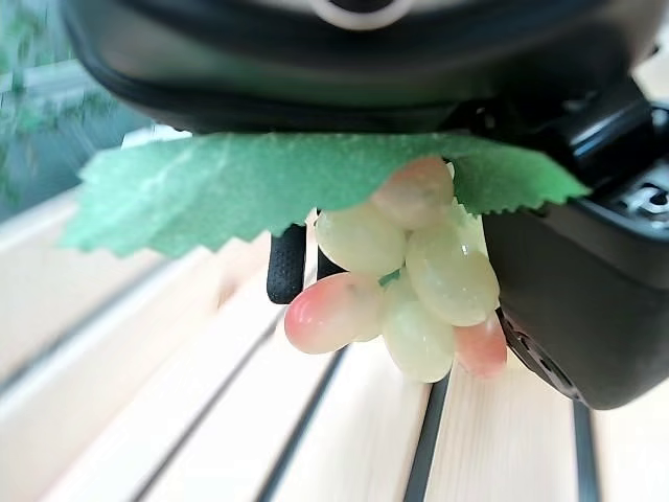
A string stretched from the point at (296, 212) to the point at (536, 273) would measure 50 millimeters.
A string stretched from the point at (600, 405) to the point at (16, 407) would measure 268 millimeters.
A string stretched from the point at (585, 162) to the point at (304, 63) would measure 43 millimeters.
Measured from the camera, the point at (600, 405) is 73 millimeters away.
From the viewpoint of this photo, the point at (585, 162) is 47 millimeters away.
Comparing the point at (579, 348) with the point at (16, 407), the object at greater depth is the point at (16, 407).
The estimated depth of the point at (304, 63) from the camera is 44 millimeters.
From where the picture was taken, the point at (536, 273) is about 65 millimeters away.
